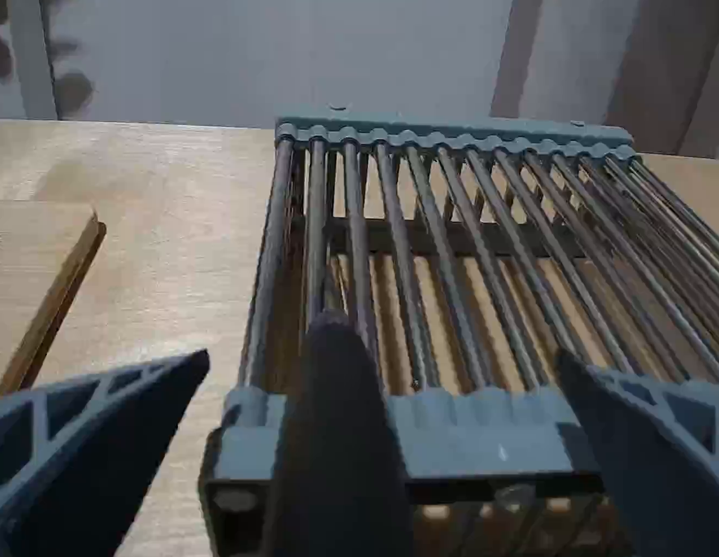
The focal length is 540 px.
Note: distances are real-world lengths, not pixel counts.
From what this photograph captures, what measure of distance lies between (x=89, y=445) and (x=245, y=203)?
310 millimetres

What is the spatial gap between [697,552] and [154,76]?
1.710 m

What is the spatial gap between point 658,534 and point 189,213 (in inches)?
13.25

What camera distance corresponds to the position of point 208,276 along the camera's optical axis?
1.021 feet

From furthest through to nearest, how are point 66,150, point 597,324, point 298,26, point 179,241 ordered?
1. point 298,26
2. point 66,150
3. point 179,241
4. point 597,324

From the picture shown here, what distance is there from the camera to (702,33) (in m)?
1.501

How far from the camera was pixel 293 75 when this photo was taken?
5.010 ft

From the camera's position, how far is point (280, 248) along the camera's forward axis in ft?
0.599

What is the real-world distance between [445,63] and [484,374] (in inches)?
53.21

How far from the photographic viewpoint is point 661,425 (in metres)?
0.079

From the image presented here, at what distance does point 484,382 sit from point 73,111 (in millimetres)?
1773

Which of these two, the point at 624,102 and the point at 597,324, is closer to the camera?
the point at 597,324

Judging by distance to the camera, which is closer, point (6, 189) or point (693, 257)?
point (693, 257)

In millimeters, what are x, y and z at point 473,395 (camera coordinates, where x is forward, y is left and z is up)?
(144, -30, -32)

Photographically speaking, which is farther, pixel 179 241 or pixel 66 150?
pixel 66 150

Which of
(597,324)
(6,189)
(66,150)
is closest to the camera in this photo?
(597,324)

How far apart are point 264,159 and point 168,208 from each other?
0.328 ft

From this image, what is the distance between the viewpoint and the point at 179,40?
1.454 m

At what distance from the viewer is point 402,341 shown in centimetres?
27.3

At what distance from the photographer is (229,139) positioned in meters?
0.457

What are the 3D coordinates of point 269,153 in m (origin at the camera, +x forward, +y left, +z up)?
(0.443, 0.077, 0.104)

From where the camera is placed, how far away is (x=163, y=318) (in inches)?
11.10

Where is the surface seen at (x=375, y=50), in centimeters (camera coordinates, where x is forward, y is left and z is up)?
(132.3, -3.8, 58.7)
